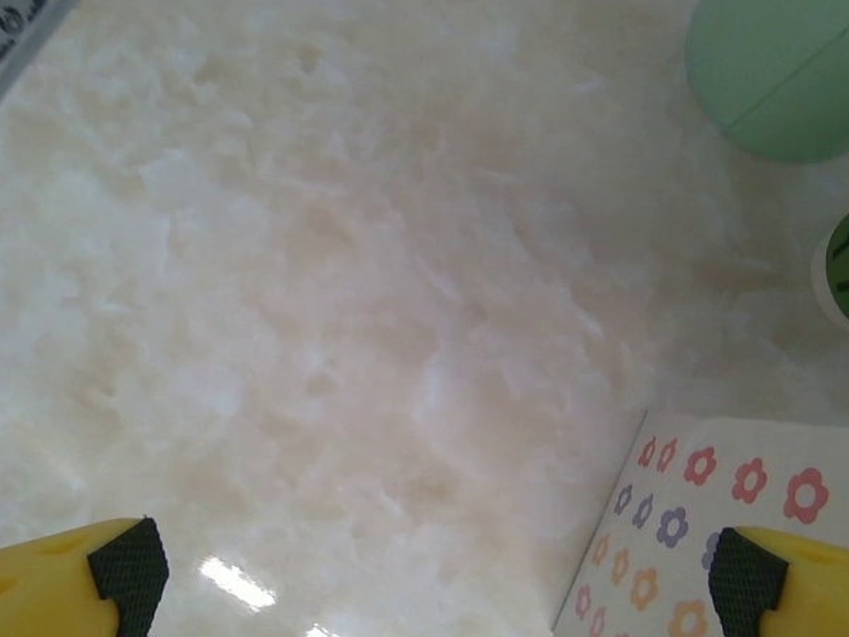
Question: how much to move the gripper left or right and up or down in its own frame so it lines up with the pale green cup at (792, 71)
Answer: You'd move 140 millimeters right and 73 millimeters up.

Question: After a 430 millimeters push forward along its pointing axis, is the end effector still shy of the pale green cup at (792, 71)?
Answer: no

